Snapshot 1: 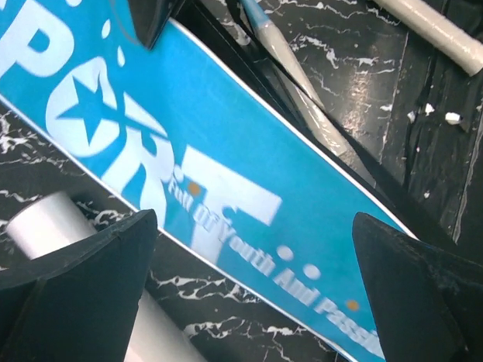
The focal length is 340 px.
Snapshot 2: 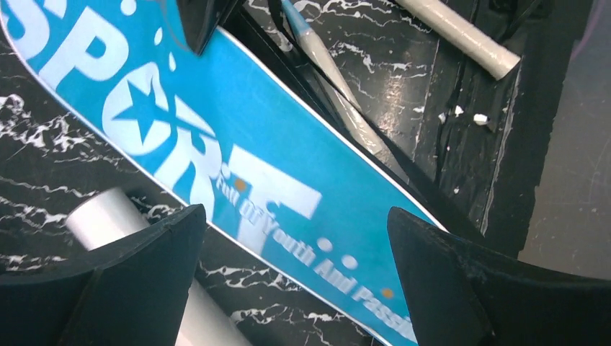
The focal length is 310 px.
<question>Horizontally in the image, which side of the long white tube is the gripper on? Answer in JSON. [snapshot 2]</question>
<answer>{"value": "left"}</answer>
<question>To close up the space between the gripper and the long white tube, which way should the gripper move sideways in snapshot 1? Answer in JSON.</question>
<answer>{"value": "right"}</answer>
